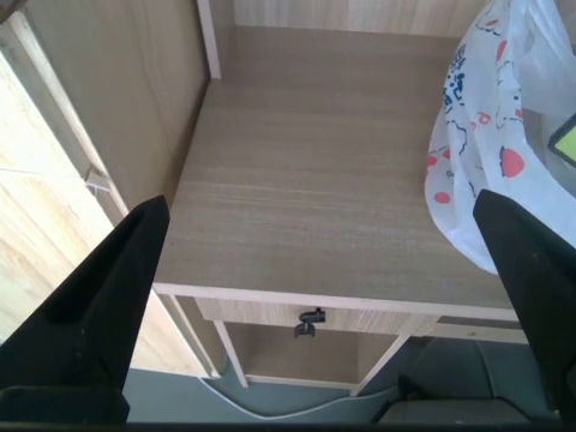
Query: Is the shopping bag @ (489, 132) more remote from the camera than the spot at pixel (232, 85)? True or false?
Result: false
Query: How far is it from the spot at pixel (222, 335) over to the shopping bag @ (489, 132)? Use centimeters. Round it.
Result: 46 cm
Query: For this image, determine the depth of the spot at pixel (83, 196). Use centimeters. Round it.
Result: 35 cm
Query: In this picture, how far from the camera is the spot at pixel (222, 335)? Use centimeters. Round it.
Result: 63 cm
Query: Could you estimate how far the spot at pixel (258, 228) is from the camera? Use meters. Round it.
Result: 0.43 m
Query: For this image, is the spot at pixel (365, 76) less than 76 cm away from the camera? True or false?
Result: true
